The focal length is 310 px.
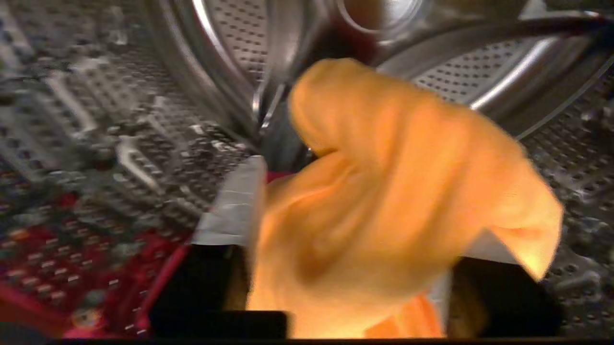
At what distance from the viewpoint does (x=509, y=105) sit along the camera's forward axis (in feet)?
1.270

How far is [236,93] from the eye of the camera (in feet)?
1.505

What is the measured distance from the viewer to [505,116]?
0.395 m

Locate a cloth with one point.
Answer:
[383, 191]
